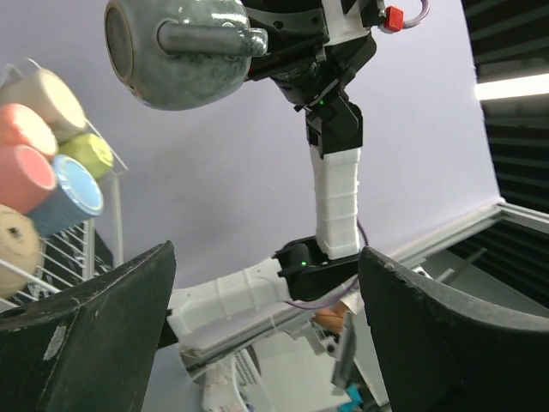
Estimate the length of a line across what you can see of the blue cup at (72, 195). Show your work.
Real span ≈ 10.4 cm
Edge pixels: (55, 233), (85, 169)
Span in the image = √((85 − 55)² + (233 − 169)²) = 71 px
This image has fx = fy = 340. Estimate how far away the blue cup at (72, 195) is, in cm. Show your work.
Distance = focal length × real span / span in the image = 340 × 10.4 / 71 = 49.8 cm
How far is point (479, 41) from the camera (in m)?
2.31
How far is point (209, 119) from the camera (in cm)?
75.7
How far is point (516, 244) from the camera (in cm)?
279.5
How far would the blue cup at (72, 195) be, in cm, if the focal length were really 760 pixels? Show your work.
Distance = focal length × real span / span in the image = 760 × 10.4 / 71 = 111.3 cm
